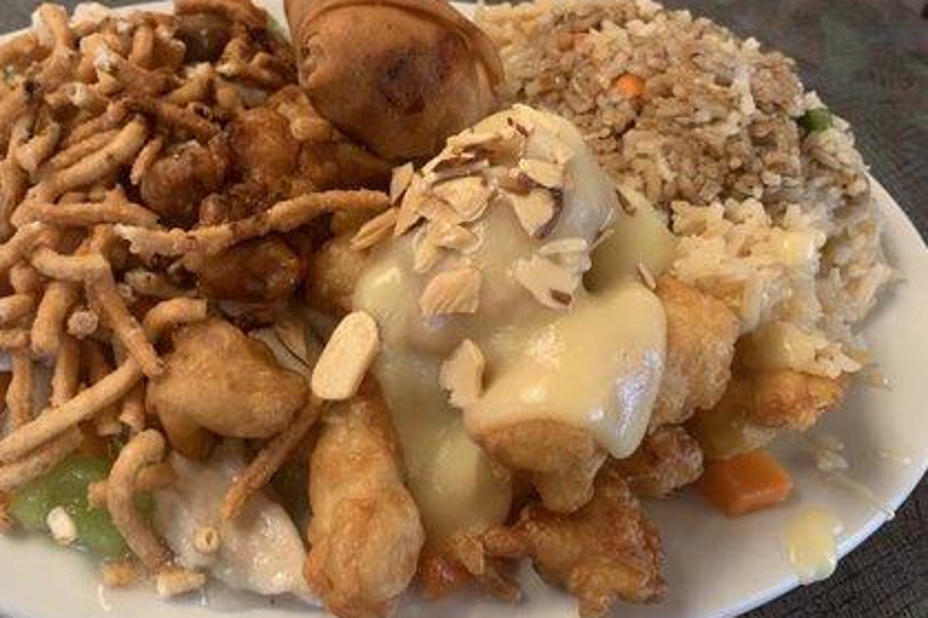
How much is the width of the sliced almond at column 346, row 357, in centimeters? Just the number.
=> 1.0
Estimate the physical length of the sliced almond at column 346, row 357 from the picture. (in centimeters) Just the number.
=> 2.0
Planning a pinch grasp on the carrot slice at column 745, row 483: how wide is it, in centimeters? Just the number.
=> 1.3
